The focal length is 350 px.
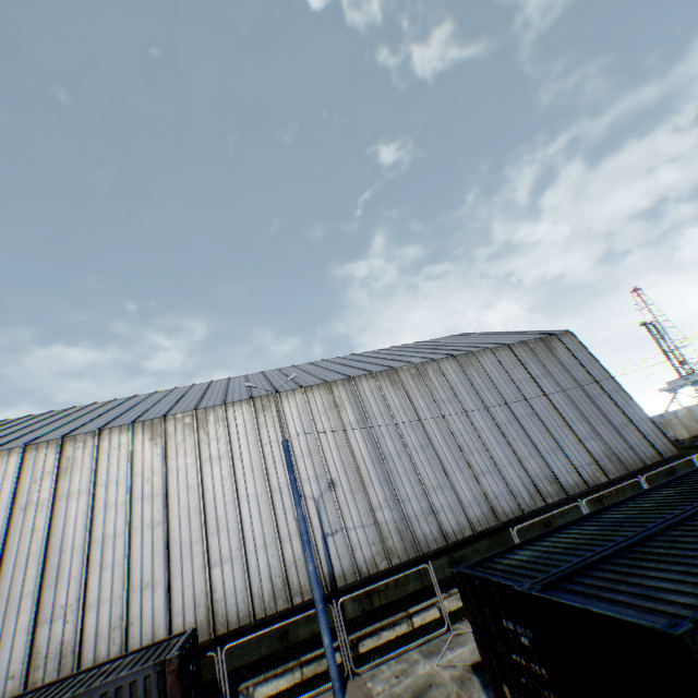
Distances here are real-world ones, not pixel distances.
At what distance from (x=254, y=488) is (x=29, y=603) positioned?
8542mm

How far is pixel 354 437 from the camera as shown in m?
18.4

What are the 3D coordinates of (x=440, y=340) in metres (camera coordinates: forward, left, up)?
(34.03, -8.88, 0.80)

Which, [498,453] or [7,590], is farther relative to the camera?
[498,453]

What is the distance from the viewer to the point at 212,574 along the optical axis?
45.9 ft

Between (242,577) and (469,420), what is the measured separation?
1364 centimetres

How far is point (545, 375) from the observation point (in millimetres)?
22875

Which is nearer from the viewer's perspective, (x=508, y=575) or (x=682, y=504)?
(x=508, y=575)

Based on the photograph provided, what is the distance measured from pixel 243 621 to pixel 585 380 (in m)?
23.5

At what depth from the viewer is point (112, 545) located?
14.2 m

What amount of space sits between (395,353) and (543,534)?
20.6 meters

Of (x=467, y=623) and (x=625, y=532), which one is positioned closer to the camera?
(x=625, y=532)

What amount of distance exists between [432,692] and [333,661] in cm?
302

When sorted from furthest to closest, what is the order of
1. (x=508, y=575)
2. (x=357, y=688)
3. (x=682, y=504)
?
(x=357, y=688) > (x=682, y=504) > (x=508, y=575)

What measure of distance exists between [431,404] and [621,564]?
14.3 m

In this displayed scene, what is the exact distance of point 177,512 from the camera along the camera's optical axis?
1520 centimetres

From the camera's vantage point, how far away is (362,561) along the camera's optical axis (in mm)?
14969

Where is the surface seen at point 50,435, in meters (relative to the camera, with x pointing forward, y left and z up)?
(17.45, 14.92, -4.34)

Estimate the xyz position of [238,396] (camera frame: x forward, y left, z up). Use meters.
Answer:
(20.27, 6.43, -2.75)

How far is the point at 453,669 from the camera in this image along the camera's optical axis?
10000mm

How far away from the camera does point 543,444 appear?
19672 millimetres

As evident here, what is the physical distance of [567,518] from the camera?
17.4m

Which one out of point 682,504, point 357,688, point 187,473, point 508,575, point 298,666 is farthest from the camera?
point 187,473
